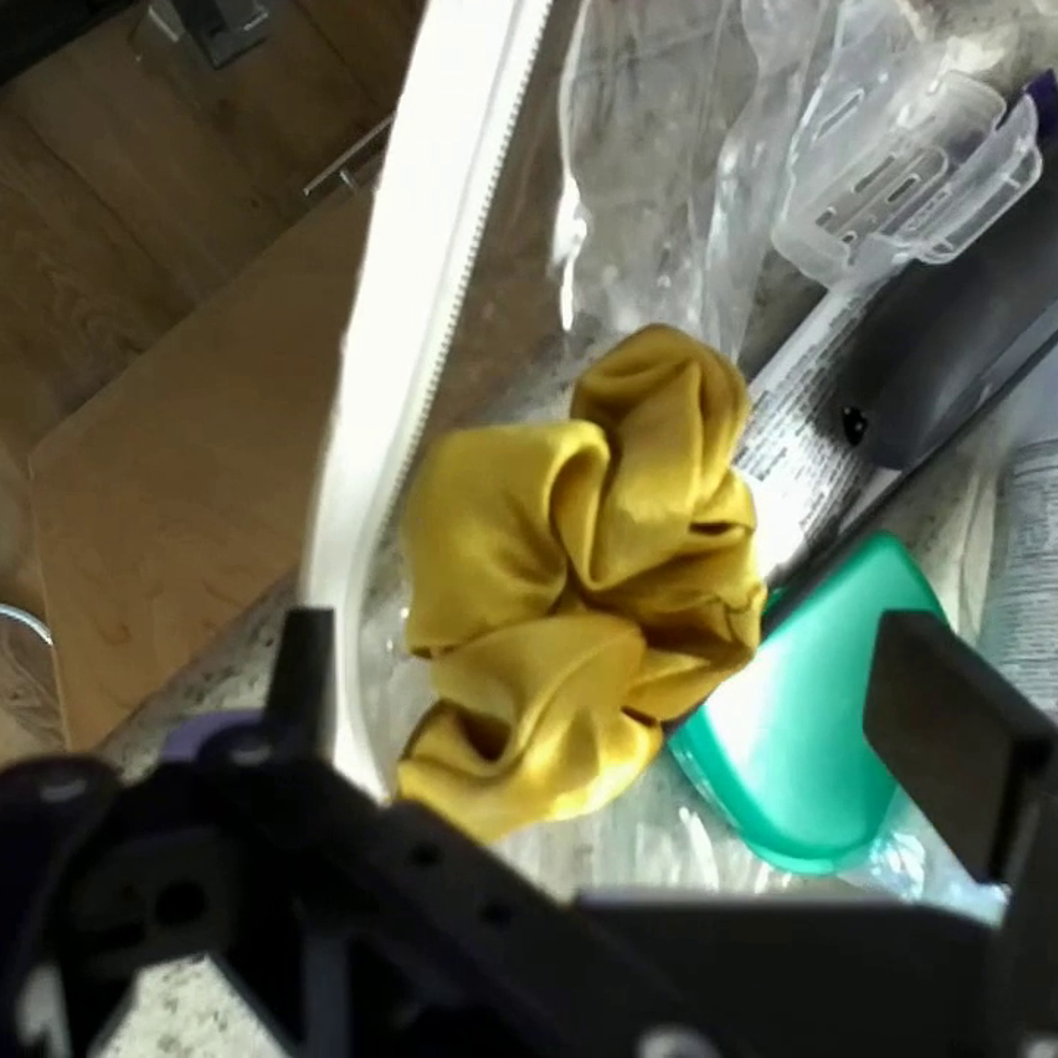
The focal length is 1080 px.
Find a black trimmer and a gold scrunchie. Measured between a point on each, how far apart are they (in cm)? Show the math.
Black trimmer: pixel (1041, 265), depth ≈ 25.2 cm
Gold scrunchie: pixel (584, 572), depth ≈ 17.8 cm
Difference across the image ≈ 13.8 cm
Depth difference = 25.2 − 17.8 = 7.4 cm
Distance = √(difference across the image² + depth difference²) = √(13.8² + 7.4²) = 15.7 cm
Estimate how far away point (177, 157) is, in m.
1.021
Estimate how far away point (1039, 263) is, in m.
0.252
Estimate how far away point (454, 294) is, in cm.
17.8
